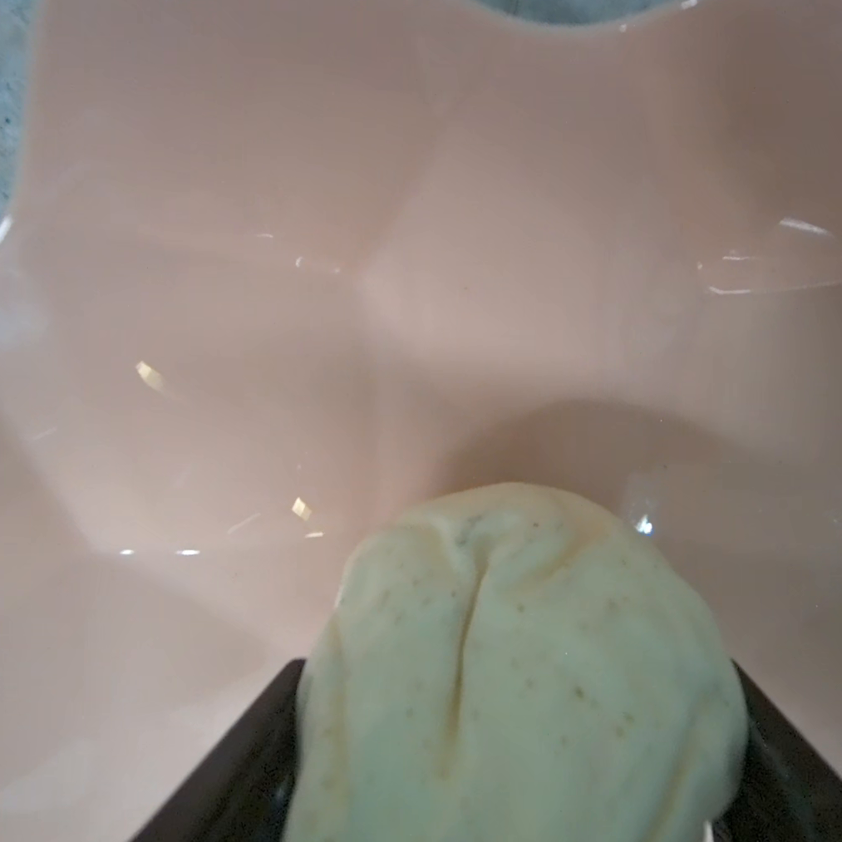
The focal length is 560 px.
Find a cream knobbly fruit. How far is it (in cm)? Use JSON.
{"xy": [524, 721], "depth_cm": 6.2}
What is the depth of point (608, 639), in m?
0.068
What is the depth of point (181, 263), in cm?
8.7
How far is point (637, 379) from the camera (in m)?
0.115
